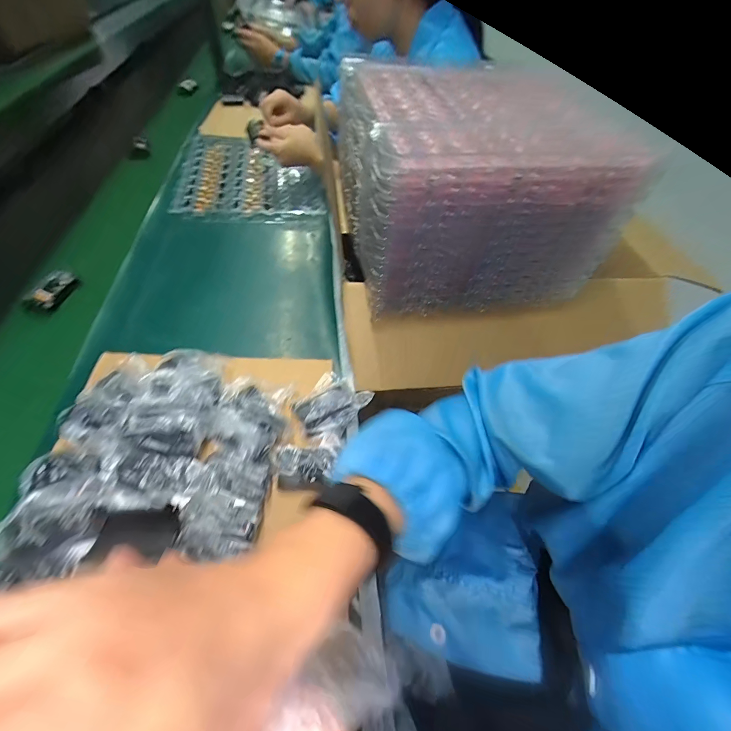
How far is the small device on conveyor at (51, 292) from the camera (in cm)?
49.5
